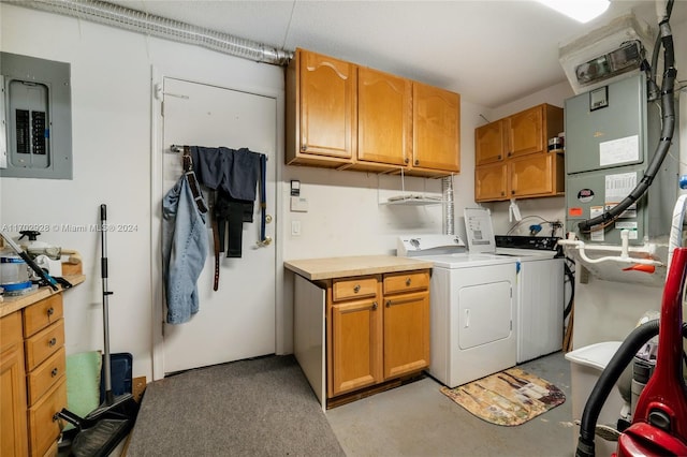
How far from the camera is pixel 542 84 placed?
9.34ft

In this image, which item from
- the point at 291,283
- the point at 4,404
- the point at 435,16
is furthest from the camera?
the point at 291,283

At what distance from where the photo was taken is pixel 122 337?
1.95 meters

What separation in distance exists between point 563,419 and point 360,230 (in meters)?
1.91

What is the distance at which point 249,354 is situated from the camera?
2.30m

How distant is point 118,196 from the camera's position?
6.35 ft

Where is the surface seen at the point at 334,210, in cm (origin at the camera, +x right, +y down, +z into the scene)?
(-8, -16, 259)

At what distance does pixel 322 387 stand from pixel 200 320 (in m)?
1.07

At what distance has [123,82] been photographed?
194cm

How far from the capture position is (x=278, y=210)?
2354 mm

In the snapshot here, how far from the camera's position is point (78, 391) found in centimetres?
173

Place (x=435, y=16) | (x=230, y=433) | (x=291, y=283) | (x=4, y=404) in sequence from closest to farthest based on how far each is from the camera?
1. (x=4, y=404)
2. (x=230, y=433)
3. (x=435, y=16)
4. (x=291, y=283)

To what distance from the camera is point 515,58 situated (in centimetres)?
242

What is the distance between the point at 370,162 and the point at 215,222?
132 centimetres

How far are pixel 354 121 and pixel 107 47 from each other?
1.75 m

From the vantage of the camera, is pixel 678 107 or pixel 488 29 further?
pixel 488 29

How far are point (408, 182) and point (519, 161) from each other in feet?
3.62

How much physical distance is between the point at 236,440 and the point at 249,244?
1.28 meters

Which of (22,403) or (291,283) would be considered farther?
(291,283)

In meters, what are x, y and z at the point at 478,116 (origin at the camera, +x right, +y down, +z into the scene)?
(1.61, -1.34, 3.36)

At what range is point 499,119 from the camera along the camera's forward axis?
308 cm

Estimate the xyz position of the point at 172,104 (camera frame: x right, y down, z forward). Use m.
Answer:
(-1.25, -0.90, 2.06)

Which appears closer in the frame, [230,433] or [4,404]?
[4,404]
